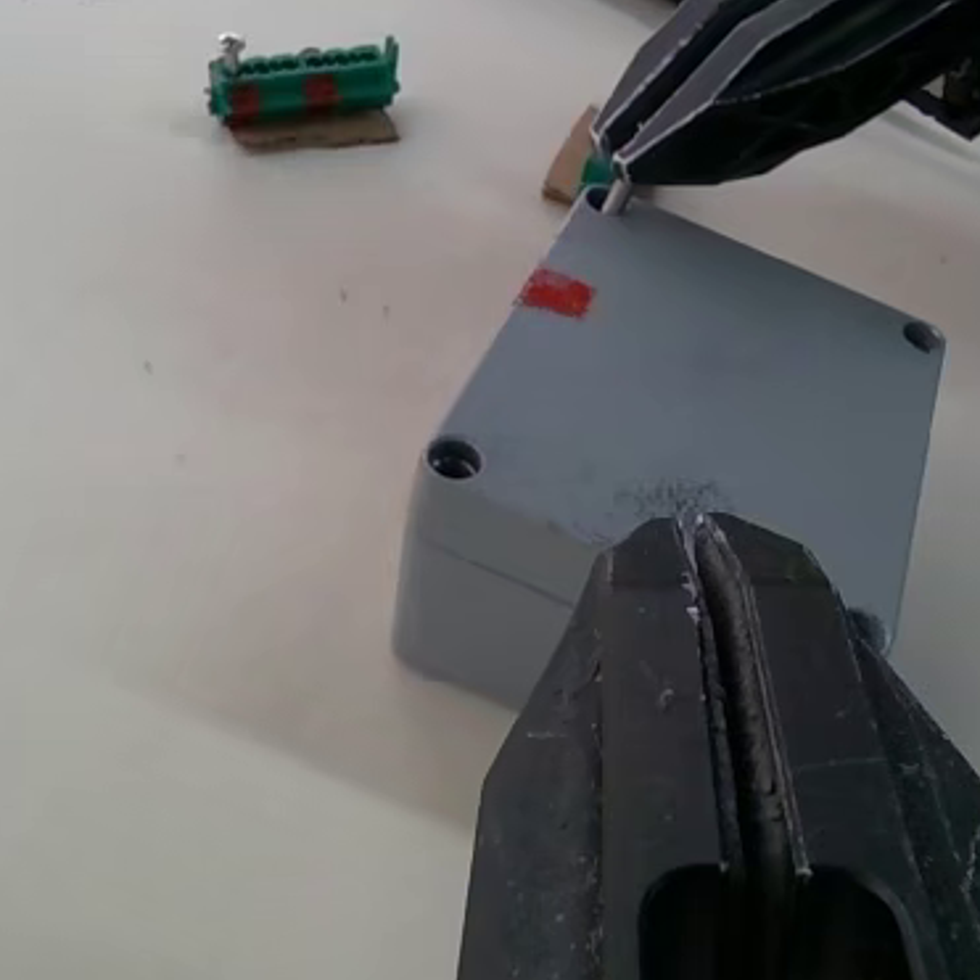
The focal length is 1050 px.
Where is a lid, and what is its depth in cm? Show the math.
Location: (711, 408)
Edges: (473, 379), (923, 459)
Apparent span = √((923 − 473)² + (459 − 379)²) = 457 px
Actual span ≈ 7.5 cm
Depth = focal length × actual span ÷ apparent span = 1050 × 7.5 ÷ 457 = 17.2 cm
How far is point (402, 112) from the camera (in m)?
0.29
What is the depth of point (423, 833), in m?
0.17
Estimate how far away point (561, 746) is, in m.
0.07
